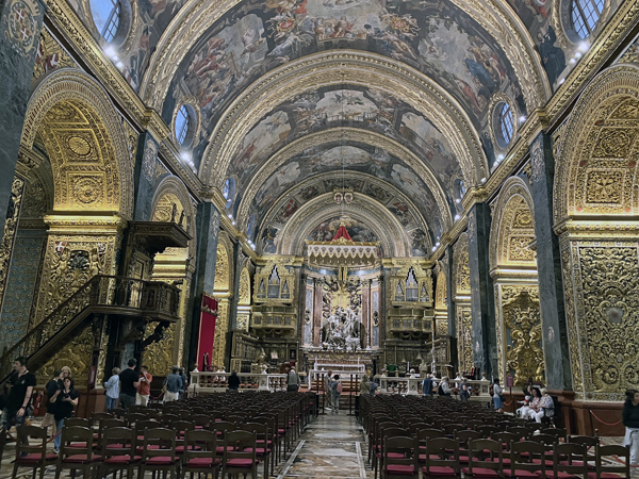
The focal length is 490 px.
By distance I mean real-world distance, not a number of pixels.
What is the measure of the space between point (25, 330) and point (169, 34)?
9.14m

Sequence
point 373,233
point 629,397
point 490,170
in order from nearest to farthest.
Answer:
1. point 629,397
2. point 490,170
3. point 373,233

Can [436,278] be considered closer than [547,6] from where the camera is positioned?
No

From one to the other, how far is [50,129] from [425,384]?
13.1 metres

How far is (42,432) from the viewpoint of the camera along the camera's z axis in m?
5.04

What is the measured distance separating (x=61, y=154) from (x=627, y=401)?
42.9ft

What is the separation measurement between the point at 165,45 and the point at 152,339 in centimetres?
816

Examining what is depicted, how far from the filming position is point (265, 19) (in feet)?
53.3

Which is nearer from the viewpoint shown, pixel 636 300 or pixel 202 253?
pixel 636 300

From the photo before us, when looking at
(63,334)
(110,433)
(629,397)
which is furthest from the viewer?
(63,334)

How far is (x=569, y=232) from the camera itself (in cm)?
1180

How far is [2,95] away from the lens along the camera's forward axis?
7.77 metres

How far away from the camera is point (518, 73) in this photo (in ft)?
46.1

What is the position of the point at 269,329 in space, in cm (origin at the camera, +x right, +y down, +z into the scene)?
(-291, 528, 2886)

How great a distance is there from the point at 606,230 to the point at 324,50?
40.1ft

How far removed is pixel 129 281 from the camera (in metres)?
12.0

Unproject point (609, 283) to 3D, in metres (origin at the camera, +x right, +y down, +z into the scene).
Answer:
(6.73, 1.03, 11.41)

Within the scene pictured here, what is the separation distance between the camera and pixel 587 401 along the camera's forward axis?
10.7 m

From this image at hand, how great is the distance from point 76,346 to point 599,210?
12906 mm

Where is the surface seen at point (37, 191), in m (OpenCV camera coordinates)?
(-9.05, -1.56, 15.80)

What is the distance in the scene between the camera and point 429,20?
16156 mm

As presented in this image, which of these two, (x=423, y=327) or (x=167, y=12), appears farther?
(x=423, y=327)

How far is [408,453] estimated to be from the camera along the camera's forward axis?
5812 mm
